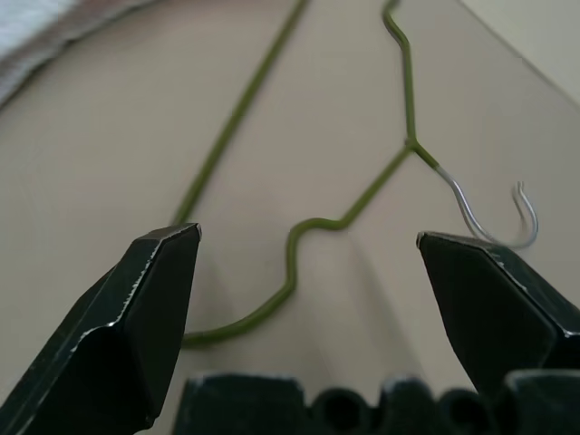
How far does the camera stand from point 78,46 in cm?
14.0

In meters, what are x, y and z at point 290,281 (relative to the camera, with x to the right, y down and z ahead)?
(0.001, 0.025, 0.140)

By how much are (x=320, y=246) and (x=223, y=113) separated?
7.2cm

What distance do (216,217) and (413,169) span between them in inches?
4.41

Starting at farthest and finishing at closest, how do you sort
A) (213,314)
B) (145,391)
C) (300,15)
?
1. (300,15)
2. (213,314)
3. (145,391)

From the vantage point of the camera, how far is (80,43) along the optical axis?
0.460 ft

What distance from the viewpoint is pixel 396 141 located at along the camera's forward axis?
196 mm

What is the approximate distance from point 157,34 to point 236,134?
5.7 centimetres

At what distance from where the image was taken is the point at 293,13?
0.202 metres

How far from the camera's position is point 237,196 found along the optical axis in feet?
0.476

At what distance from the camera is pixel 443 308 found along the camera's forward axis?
89 mm

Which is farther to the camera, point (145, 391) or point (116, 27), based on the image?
point (116, 27)

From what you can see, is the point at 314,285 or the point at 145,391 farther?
the point at 314,285

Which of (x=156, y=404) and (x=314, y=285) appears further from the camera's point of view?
(x=314, y=285)

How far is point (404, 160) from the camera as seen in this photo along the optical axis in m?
0.192

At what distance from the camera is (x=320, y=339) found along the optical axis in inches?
5.36

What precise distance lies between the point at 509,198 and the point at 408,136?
0.239 ft

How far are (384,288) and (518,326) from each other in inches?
3.66

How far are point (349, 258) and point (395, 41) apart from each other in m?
0.158

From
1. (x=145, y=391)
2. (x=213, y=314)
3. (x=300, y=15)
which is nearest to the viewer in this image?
(x=145, y=391)

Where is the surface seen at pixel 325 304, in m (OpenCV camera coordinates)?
(0.015, 0.034, 0.143)

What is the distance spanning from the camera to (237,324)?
126 millimetres

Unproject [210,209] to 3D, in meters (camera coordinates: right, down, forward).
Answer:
(-0.030, -0.003, 0.138)
